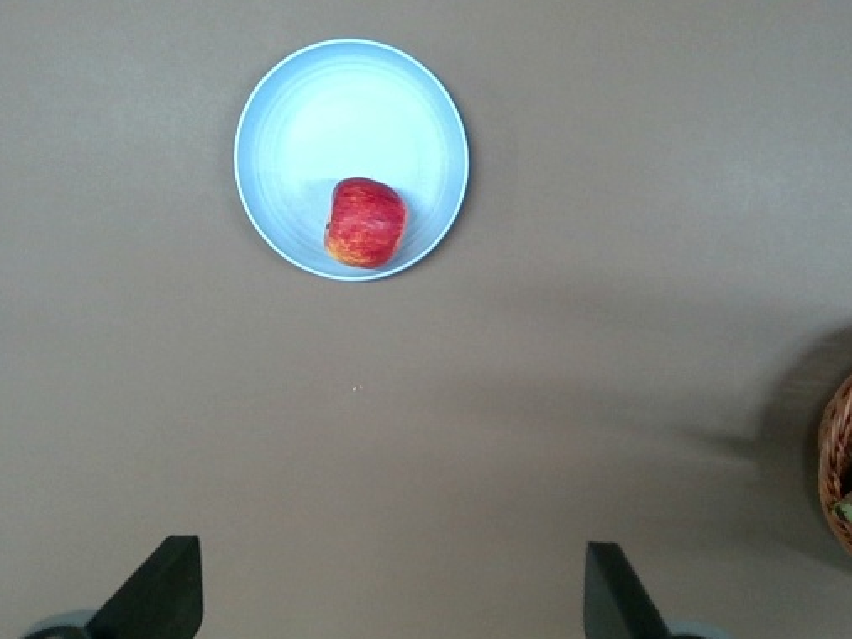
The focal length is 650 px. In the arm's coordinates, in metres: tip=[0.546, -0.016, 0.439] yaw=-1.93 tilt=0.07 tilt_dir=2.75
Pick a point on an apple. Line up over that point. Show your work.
Apple: at (368, 212)
Where the gripper would land: (425, 325)
Offset right in the image ≈ -0.041 m
Offset up in the image ≈ 0.100 m
Image right, in the arm's axes = (cos(yaw), sin(yaw)) = (cos(-1.93), sin(-1.93)) = (-0.352, -0.936)
Image up, in the arm's axes = (-sin(yaw), cos(yaw)) = (0.936, -0.352)
Move = offset right × image right + offset up × image up = -0.041 × (-0.352, -0.936) + 0.100 × (0.936, -0.352) = (0.108, 0.003) m
Goal = tip + move = (0.546, -0.016) + (0.108, 0.003) = (0.654, -0.013) m
Distance to move = √(0.108² + 0.003²) = 0.108 m
Lined up already (within 0.02 m)? 0.108 ≥ 0.02, so no
